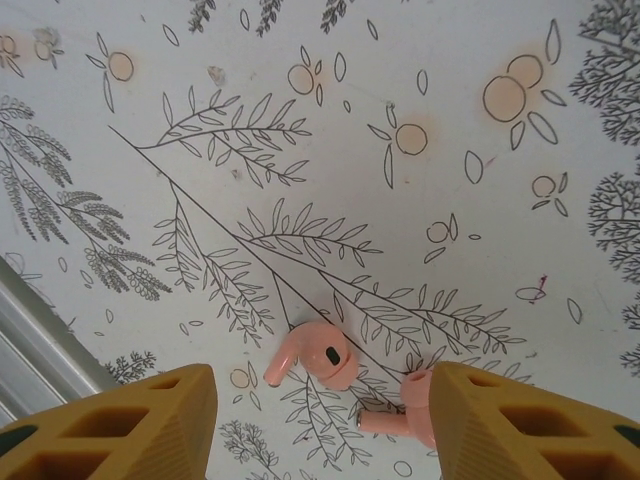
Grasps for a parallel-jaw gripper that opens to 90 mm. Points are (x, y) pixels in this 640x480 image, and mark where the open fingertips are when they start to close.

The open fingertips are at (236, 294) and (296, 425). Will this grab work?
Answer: No

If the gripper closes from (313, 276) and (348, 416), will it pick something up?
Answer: Yes

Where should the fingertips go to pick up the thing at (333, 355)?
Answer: [[292, 291], [348, 407]]

